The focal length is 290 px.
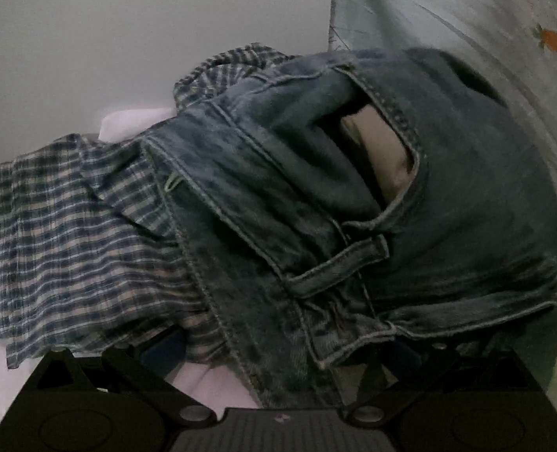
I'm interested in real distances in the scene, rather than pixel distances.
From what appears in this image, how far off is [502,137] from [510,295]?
0.11 m

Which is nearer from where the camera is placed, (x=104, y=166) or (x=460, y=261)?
(x=460, y=261)

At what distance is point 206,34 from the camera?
210 millimetres

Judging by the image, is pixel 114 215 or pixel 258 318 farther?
pixel 114 215

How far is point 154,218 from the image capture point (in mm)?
153

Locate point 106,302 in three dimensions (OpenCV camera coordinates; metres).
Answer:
(-0.080, 0.033, 0.116)

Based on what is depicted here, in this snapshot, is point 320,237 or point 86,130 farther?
point 86,130

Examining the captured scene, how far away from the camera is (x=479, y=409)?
4.7 cm

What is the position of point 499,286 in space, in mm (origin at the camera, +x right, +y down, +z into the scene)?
(124, 30, 128)

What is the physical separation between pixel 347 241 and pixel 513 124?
0.17m

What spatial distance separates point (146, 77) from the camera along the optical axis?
193 mm

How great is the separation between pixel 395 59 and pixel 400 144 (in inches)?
3.13

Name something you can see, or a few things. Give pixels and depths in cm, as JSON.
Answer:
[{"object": "blue jeans", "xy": [360, 193], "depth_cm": 15.0}, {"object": "plaid shirt", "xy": [66, 225], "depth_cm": 14.5}]

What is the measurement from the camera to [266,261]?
144mm

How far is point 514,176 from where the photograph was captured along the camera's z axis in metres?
0.14

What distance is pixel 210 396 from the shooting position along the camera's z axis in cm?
13.0

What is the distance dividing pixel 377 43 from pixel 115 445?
447 mm

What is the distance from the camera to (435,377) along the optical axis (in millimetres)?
69
